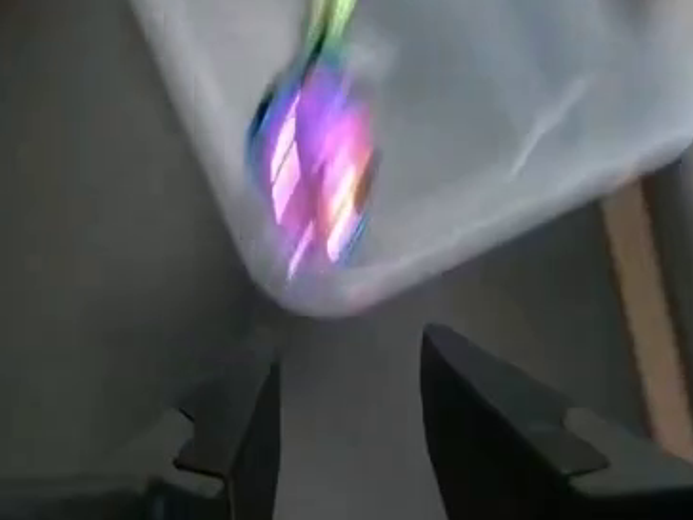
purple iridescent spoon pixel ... <315, 160>
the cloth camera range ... cloth not found
